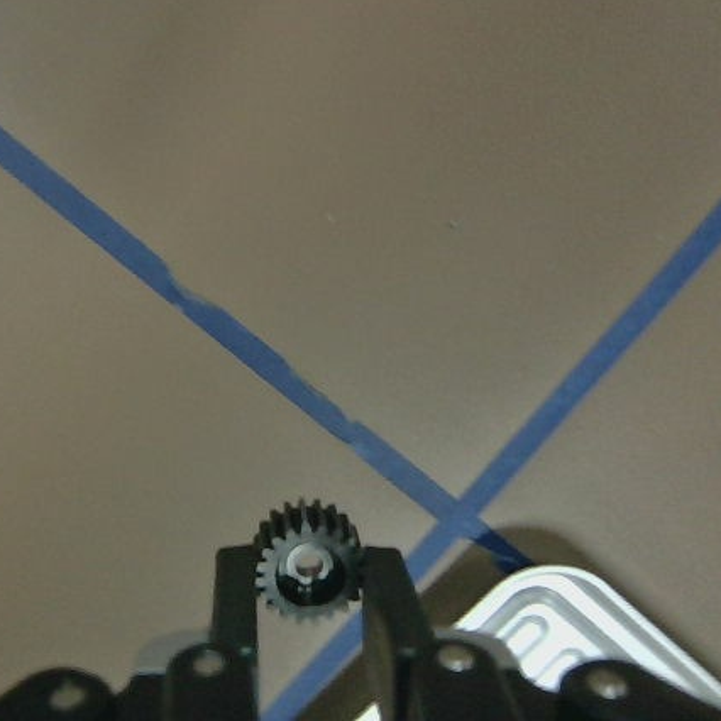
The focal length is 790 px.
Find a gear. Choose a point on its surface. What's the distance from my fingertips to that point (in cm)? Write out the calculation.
Where the fingertips would meet: at (308, 598), depth ≈ 16.0 cm
Gear: at (308, 544), depth ≈ 15.6 cm
Ahead = object depth - fingertip depth = 15.6 - 16.0 = -0.4 cm
Right of the fingertips ≈ 0.0 cm
Down from the fingertips ≈ -1.2 cm
Distance = √(ahead² + right² + down²) = √((-0.4)² + 0.0² + (-1.2)²) = 1.3 cm
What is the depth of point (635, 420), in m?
0.272
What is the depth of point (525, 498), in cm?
27.7
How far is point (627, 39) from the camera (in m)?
0.247
